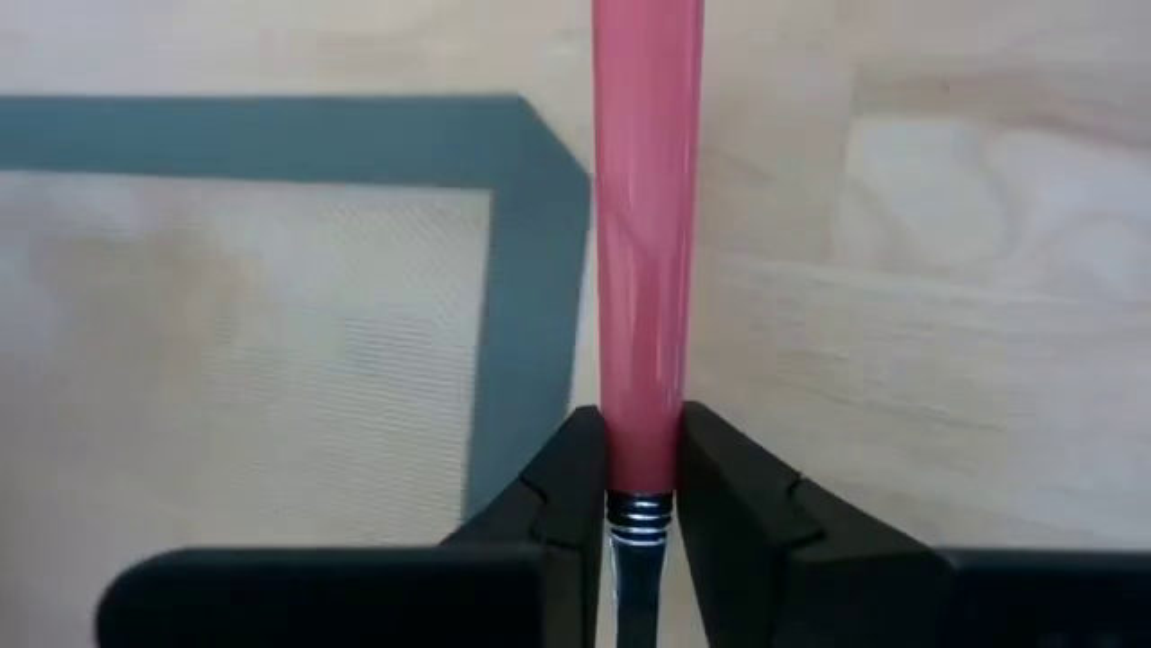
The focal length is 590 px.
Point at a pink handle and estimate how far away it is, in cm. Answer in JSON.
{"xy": [650, 29], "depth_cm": 8.7}
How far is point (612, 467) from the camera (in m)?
0.095
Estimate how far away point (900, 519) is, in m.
0.127
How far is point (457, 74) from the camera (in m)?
0.157
